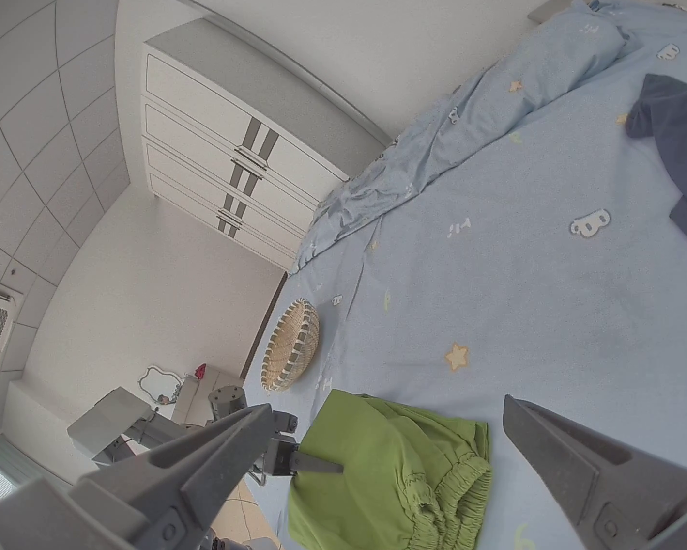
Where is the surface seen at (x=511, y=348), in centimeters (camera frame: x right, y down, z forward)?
(18.8, 8.3, 23.7)

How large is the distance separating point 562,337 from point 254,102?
1.584 metres

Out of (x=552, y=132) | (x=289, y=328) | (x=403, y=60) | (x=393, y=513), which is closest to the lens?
(x=393, y=513)

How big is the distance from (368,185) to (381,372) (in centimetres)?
63.0

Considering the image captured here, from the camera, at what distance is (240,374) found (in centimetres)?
331.3

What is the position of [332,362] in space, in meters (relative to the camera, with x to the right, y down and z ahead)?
(-0.028, 0.200, 0.560)

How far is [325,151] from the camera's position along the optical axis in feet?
4.462

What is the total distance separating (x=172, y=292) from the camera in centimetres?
314.9

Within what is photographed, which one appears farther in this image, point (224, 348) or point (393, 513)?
point (224, 348)

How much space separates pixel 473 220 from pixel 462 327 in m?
0.200

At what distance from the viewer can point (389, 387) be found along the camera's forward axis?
1.216ft

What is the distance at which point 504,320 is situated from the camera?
0.262m

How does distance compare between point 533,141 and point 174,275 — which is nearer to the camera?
point 533,141

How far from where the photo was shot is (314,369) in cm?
61.7

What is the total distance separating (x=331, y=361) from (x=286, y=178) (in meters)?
1.340

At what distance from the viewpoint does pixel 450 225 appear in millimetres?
449

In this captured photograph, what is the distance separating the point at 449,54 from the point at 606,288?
1.508m

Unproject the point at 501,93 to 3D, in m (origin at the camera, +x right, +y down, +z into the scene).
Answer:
(0.332, -0.407, 0.414)

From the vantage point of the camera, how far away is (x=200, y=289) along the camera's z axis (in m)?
3.322

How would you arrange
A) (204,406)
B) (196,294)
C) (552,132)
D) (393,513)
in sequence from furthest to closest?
(196,294) > (204,406) > (552,132) > (393,513)

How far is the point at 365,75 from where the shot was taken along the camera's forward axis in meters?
1.300

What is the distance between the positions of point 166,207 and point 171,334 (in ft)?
5.886
